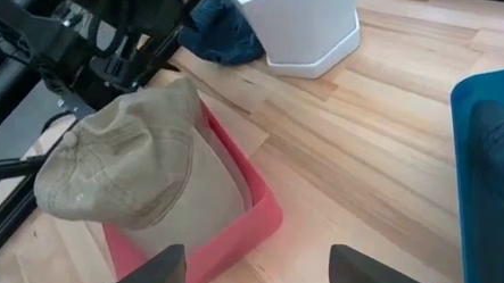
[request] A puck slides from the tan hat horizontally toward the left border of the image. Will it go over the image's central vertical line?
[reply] no
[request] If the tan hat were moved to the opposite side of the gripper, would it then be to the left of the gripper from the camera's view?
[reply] no
